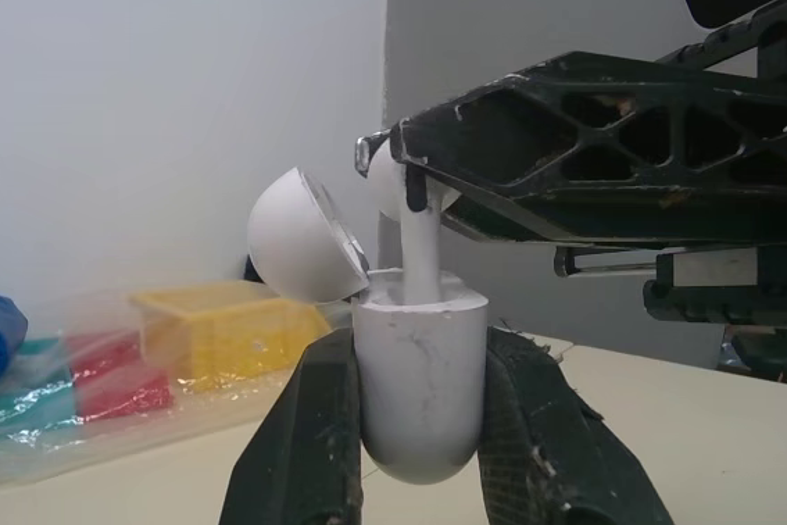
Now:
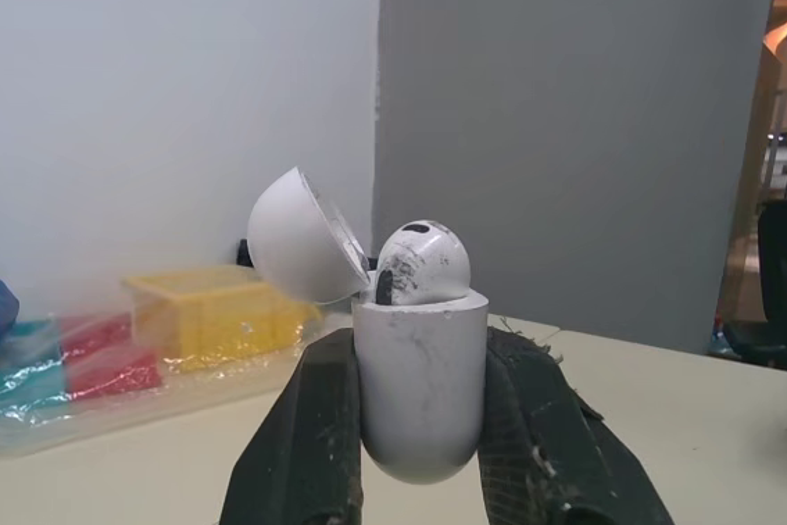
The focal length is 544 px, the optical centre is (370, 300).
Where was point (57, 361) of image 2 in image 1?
[68, 383]
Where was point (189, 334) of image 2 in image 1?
[201, 353]
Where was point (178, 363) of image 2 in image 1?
[191, 383]
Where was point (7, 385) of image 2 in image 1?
[17, 408]
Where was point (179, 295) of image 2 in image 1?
[191, 313]
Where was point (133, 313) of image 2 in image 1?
[143, 331]
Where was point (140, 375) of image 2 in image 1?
[153, 397]
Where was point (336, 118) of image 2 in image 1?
[343, 132]
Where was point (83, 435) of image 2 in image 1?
[97, 460]
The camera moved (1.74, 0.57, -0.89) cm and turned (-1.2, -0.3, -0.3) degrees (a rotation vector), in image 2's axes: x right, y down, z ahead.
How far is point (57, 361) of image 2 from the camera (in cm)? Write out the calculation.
In image 1: (68, 383)
Lens distortion: small
With the camera's turn undone = (68, 383) rotated by (1.2, 0.3, 0.3) degrees = (72, 370)
Disparity in x = 72 - 57 = 15 px
Pixels from centre = 72 - 370 = -298 px
Depth = (focal length · move right - pixels from centre · move ahead) / disparity = (544 · 1.74 - (-298) · (-0.89)) / 15 = (946.56 - 265.22) / 15 = 681.34 / 15 = 45.4 cm
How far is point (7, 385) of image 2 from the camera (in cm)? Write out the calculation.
In image 1: (17, 408)
Lens distortion: small
With the camera's turn undone = (17, 408) rotated by (1.2, 0.3, 0.3) degrees = (22, 394)
Disparity in x = 22 - 7 = 15 px
Pixels from centre = 22 - 370 = -348 px
Depth = (focal length · move right - pixels from centre · move ahead) / disparity = (544 · 1.74 - (-348) · (-0.89)) / 15 = (946.56 - 309.72) / 15 = 636.84 / 15 = 42.5 cm
